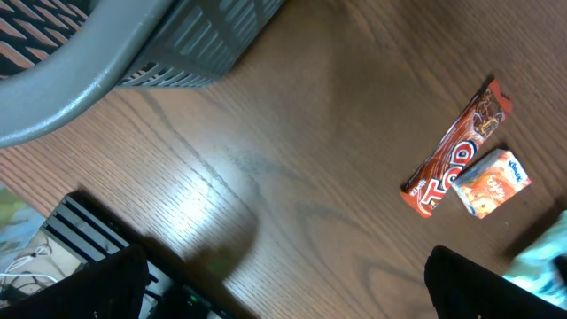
Q: Estimate how far from the lens the spot at pixel column 52, row 35 is.
(A) 10.7 cm (B) 34.5 cm (C) 23.3 cm (D) 15.8 cm
A: (C)
Q: Is the spot at pixel column 518, row 95 nearer the camera than the spot at pixel column 34, row 304, or is it the reverse?
(A) the spot at pixel column 34, row 304 (B) the spot at pixel column 518, row 95
A: (A)
Q: Give me the direct distance from the spot at pixel column 499, row 271 to the spot at pixel column 518, row 58.
(A) 47.0 cm (B) 16.2 cm (C) 9.5 cm (D) 27.6 cm
A: (D)
